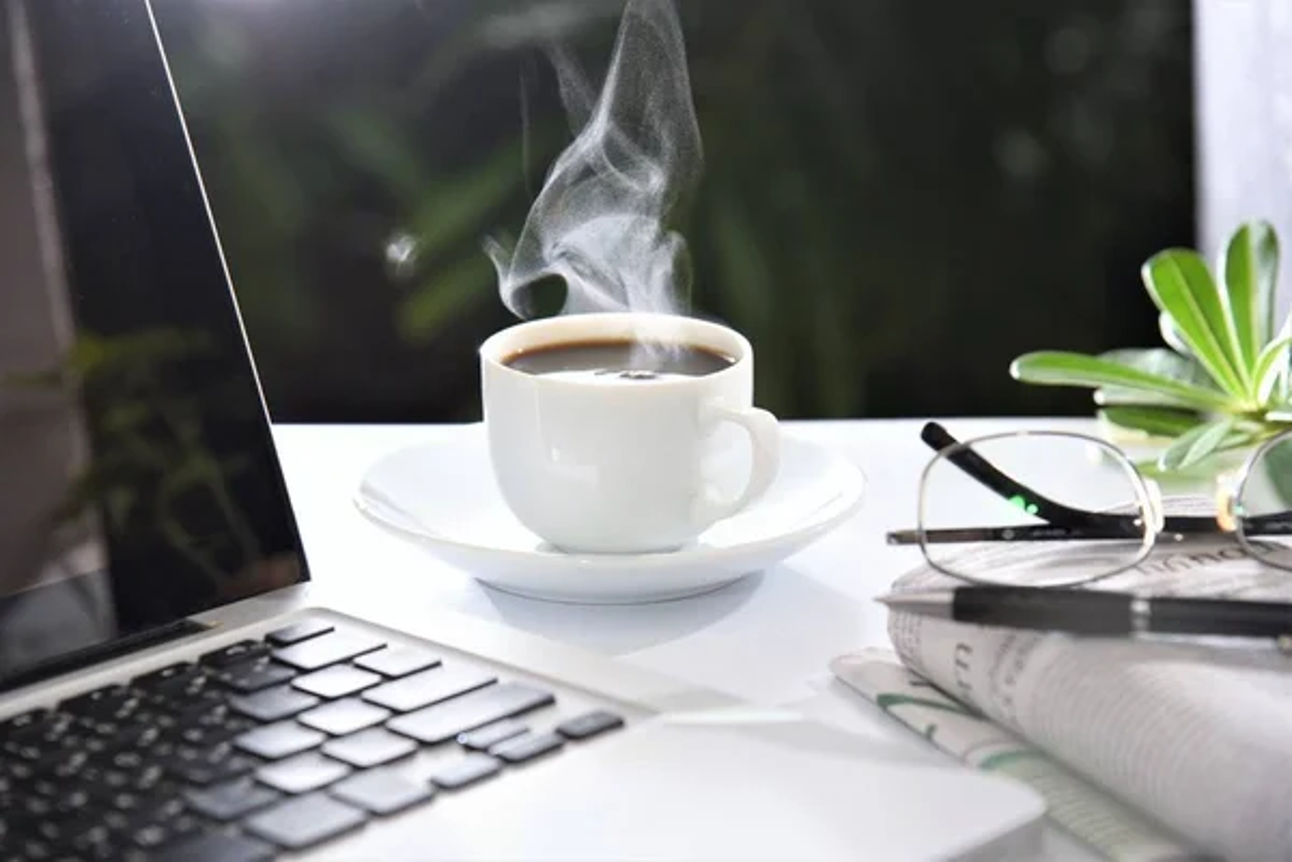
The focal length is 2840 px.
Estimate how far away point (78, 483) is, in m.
0.679
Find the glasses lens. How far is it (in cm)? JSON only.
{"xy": [1034, 511], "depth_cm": 72.7}
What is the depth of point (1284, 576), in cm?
66.1
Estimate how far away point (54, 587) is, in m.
0.673
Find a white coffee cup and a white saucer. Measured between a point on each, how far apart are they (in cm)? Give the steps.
White coffee cup: pixel (623, 436), depth ≈ 73.4 cm
White saucer: pixel (537, 569), depth ≈ 72.0 cm
Gap across the image ≈ 4.0 cm
Depth gap = 73.4 - 72.0 = 1.4 cm
Straight-line distance = √(gap across the image² + depth gap²) = √(4.0² + 1.4²) = 4.2 cm
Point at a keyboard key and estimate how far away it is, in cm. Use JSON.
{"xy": [470, 712], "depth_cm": 62.9}
